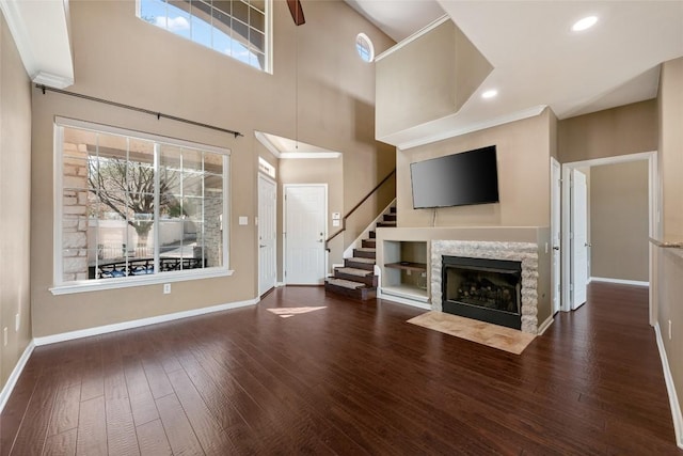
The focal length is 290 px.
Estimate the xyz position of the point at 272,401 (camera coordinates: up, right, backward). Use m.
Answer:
(-1.20, -0.48, -2.01)

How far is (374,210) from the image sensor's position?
21.5 ft

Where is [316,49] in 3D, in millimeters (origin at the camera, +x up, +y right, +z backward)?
(3412, -480, -5559)

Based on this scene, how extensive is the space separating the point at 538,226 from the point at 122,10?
5.55m

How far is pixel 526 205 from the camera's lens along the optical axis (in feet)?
12.3

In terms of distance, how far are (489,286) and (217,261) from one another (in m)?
3.82

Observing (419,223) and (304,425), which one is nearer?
(304,425)

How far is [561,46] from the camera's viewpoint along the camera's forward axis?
7.97 ft

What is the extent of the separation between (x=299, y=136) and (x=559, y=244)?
14.4ft

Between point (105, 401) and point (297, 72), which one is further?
point (297, 72)

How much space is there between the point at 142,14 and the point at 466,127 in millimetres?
4541

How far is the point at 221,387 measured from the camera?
218 centimetres

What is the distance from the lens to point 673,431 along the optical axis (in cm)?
170

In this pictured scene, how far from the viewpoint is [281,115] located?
491 cm

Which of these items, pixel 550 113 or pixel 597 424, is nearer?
pixel 597 424

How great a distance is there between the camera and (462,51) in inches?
139

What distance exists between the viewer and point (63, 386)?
2.21m

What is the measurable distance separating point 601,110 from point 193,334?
580 centimetres

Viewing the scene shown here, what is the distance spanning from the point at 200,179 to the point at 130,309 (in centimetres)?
184

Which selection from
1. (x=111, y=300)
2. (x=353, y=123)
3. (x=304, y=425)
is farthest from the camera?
(x=353, y=123)

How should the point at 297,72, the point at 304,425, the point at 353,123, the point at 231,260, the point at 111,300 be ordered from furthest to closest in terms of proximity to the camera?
the point at 353,123
the point at 297,72
the point at 231,260
the point at 111,300
the point at 304,425

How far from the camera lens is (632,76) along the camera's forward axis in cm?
295

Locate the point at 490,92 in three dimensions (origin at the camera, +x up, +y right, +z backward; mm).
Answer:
(1521, 1670, -3258)
